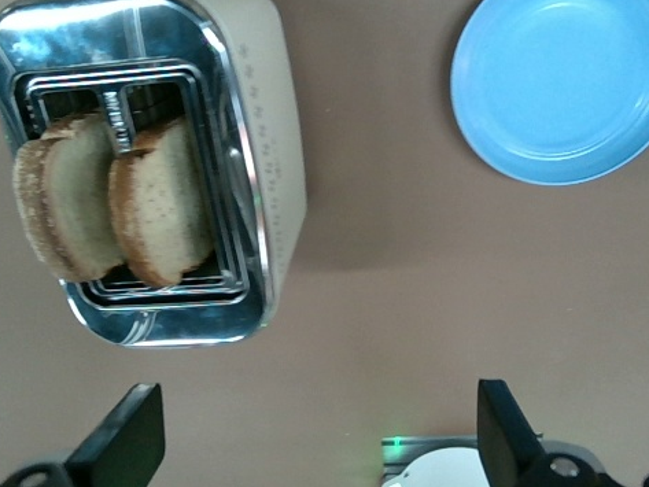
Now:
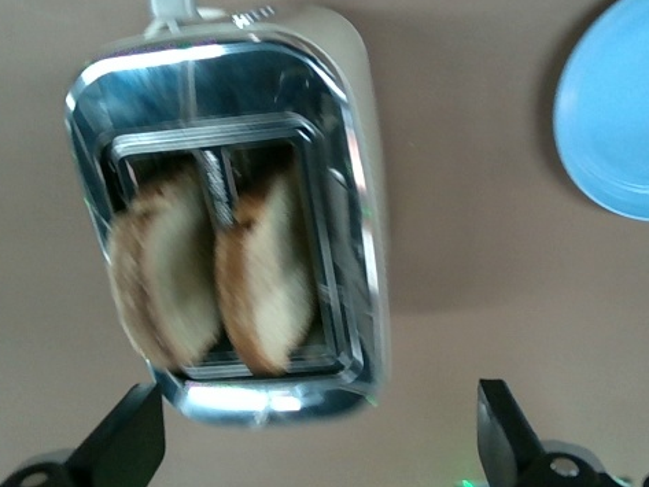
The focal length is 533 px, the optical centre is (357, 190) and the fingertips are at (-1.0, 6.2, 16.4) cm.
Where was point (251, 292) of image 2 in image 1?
[140, 209]
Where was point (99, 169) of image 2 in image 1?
[14, 103]
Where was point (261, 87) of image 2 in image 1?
[151, 35]
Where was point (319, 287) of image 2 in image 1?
[209, 216]
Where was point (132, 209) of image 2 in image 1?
[41, 137]
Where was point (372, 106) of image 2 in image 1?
[286, 71]
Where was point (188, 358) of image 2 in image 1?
[90, 271]
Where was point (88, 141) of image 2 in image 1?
[3, 77]
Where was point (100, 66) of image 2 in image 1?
[13, 11]
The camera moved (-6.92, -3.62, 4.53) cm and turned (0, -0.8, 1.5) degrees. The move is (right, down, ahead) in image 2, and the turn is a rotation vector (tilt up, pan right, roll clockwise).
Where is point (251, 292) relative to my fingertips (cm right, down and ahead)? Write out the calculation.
Match in image 1: (140, 209)
Lens distortion: small
Corrected for the turn = (140, 209) rotated by (0, 0.8, -1.5) degrees = (149, 214)
Disparity in x = 149 - 251 = -102 px
Pixels from centre = 149 - 357 = -208 px
Depth = (focal length * move right - pixels from centre * move ahead) / disparity = (533 * (-6.92) - (-208) * 4.53) / (-102) = (-3688.36 - (-942.24)) / (-102) = -2746.12 / (-102) = 26.9 cm
Right of the camera = (x - centre x) * depth / focal length = (251 - 357) * 26.9 / 533 = -5.3 cm
Down from the camera = (y - centre y) * depth / focal length = (292 - 190) * 26.9 / 533 = 5.1 cm
Offset = (right, down, depth) - fingertips = (-5.3, 5.1, 26.9) - (-1.0, 6.2, 16.4) = (-4.3, -1.1, 10.5) cm
If I closed now, would that point be between the fingertips? no
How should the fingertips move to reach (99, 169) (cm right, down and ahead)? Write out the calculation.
Match in image 1: (14, 103)
Lens distortion: small
Corrected for the turn = (14, 103) rotated by (0, 0.8, -1.5) degrees = (22, 113)
Disparity in x = 22 - 99 = -77 px
Pixels from centre = 22 - 357 = -335 px
Depth = (focal length * move right - pixels from centre * move ahead) / disparity = (533 * (-6.92) - (-335) * 4.53) / (-77) = (-3688.36 - (-1517.55)) / (-77) = -2170.81 / (-77) = 28.2 cm
Right of the camera = (x - centre x) * depth / focal length = (99 - 357) * 28.2 / 533 = -13.7 cm
Down from the camera = (y - centre y) * depth / focal length = (169 - 190) * 28.2 / 533 = -1.1 cm
Offset = (right, down, depth) - fingertips = (-13.7, -1.1, 28.2) - (-1.0, 6.2, 16.4) = (-12.7, -7.3, 11.8) cm
If I closed now, would that point be between the fingertips? no
